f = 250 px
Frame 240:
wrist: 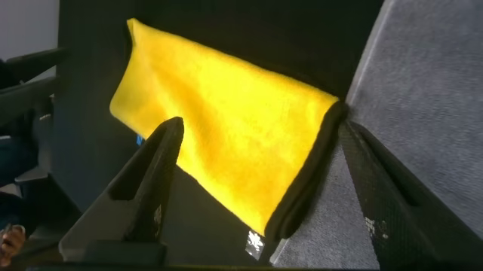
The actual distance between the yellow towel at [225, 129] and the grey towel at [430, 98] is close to 16.5 centimeters.
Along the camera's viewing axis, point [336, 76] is 19.6 centimeters out.
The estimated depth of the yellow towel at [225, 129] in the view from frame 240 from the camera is 24.6 centimeters.
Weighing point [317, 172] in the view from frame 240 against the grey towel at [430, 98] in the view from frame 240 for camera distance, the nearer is the grey towel at [430, 98] in the view from frame 240.
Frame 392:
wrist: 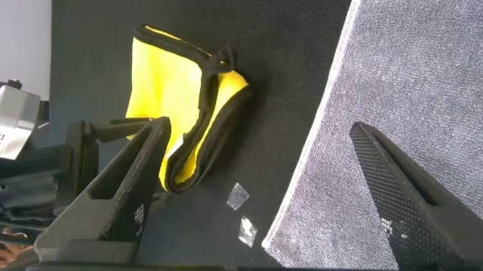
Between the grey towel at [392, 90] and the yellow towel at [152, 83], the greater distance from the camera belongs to the yellow towel.
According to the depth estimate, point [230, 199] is 26.4 centimeters from the camera.
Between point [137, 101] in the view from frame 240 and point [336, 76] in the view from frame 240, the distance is 24.9 centimeters.
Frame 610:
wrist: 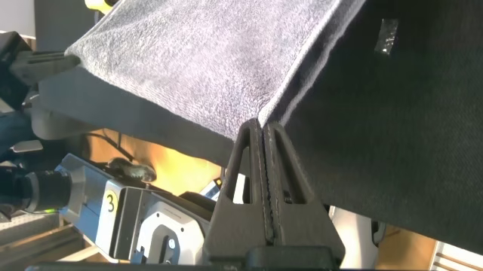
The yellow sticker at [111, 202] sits 47.4 centimeters from the camera.
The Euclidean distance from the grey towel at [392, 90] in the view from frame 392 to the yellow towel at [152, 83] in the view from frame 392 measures 23.6 centimeters.
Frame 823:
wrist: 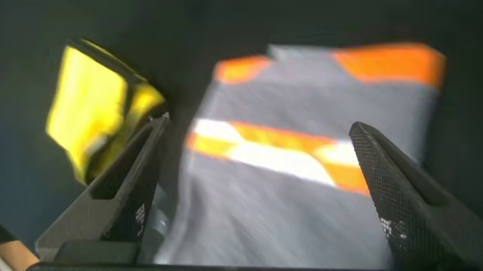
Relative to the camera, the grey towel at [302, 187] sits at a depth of 21.8 centimeters.
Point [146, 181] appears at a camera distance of 9.2 centimeters.
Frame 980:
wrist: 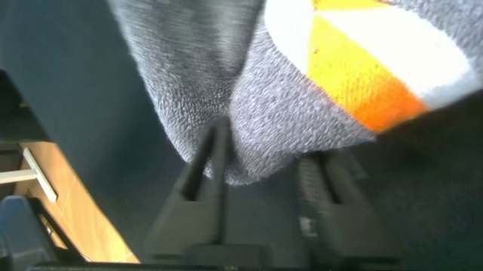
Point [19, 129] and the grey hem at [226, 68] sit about 109.7 centimeters from each other.
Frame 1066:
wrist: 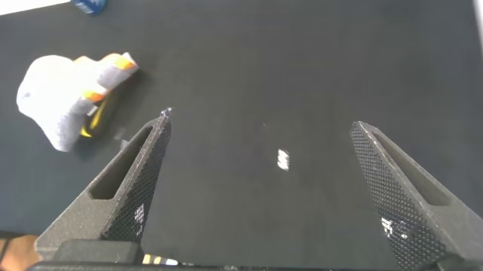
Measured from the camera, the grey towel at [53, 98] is 46.1 centimeters away.
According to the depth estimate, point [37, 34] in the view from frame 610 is 69.8 centimeters from the camera.
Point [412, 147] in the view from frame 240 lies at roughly 16.4 centimeters from the camera.
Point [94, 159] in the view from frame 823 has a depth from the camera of 27.1 centimeters.
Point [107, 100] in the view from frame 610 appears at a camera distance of 52.3 centimeters.
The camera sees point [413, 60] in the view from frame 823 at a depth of 18.6 centimeters.
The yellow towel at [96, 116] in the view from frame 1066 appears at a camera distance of 50.3 centimeters.
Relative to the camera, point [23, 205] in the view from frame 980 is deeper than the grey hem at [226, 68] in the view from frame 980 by 18.6 centimeters.
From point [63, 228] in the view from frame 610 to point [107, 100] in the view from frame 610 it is 229.9 centimeters.
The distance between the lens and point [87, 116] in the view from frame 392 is 44.9 centimeters.
